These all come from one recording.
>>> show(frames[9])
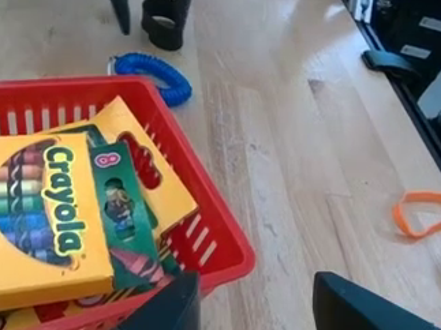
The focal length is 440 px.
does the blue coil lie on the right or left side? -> left
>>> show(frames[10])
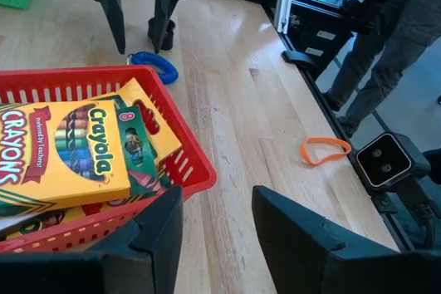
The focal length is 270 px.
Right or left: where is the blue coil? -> left
